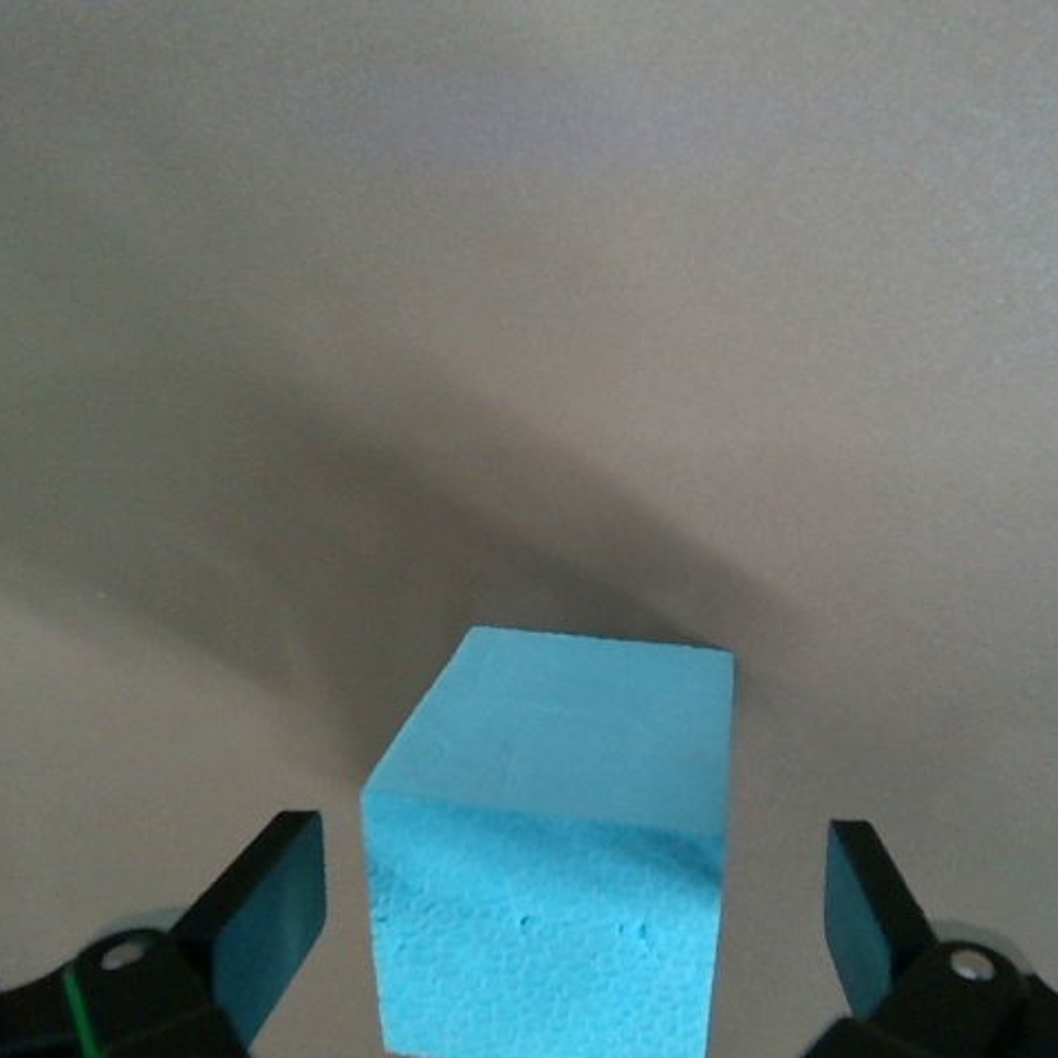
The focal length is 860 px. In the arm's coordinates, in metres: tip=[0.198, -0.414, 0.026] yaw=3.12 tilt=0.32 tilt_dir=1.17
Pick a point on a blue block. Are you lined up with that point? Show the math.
Blue block: at (547, 860)
Going straight down, the gripper lands at: (577, 861)
Offset right in the picture ≈ 0.002 m
Offset up in the picture ≈ 0.028 m
Picture right, in the arm's axes = (cos(yaw), sin(yaw)) = (cos(3.12), sin(3.12)) = (-1.000, 0.022)
Picture up, in the arm's axes = (-sin(yaw), cos(yaw)) = (-0.022, -1.000)
Move = offset right × picture right + offset up × picture up = 0.002 × (-1.000, 0.022) + 0.028 × (-0.022, -1.000) = (-0.003, -0.028) m
Goal = tip + move = (0.198, -0.414) + (-0.003, -0.028) = (0.195, -0.442) m
Distance to move = √((-0.003)² + (-0.028)²) = 0.028 m
Lined up (within 0.02 m)? 0.028 ≥ 0.02, so no
